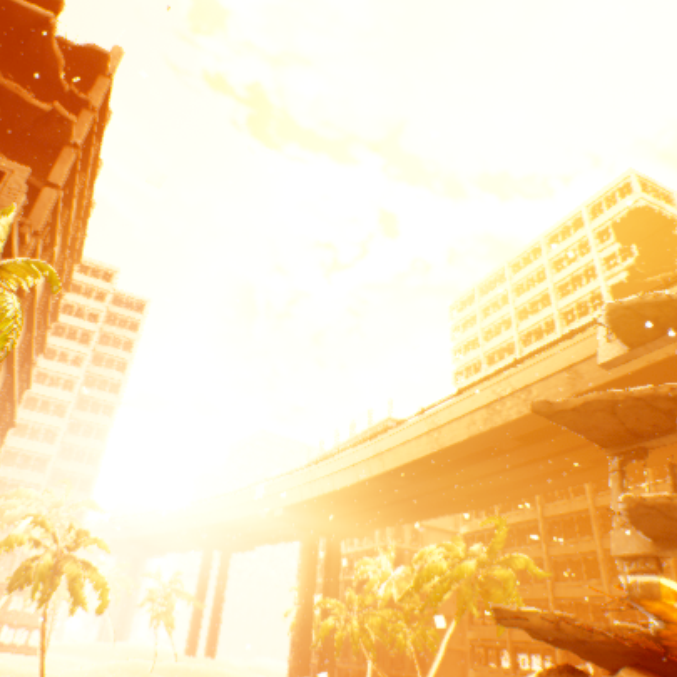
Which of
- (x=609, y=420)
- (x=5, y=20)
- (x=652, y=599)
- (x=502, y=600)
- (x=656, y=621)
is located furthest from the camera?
(x=502, y=600)

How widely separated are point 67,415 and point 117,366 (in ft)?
47.4

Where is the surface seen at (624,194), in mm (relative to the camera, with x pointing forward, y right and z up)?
(52172, 26073, 13430)

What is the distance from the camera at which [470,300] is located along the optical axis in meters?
67.8

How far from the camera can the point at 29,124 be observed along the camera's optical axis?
2525 centimetres

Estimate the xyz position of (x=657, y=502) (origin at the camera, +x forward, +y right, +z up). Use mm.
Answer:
(13192, 7179, -3707)

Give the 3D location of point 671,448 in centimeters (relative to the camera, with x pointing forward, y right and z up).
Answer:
(3444, 1955, -649)

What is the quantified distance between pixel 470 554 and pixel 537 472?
8156 millimetres

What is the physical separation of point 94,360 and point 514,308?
51662mm

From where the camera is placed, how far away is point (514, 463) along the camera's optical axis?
38797 mm

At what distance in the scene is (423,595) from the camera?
62961 millimetres

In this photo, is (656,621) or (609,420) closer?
(656,621)

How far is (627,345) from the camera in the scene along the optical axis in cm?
1788

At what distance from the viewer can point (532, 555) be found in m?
47.0

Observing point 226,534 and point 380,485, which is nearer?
point 380,485

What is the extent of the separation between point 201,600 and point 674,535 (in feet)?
225

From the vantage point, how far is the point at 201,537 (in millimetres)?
72723

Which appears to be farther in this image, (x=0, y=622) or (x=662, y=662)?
(x=0, y=622)

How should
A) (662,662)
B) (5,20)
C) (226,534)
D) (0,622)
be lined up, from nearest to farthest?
(662,662), (5,20), (0,622), (226,534)

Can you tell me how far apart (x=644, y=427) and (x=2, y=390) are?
30882 mm

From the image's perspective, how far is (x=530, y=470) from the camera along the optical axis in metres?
39.8

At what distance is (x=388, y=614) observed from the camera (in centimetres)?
4640

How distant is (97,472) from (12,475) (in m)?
9.98
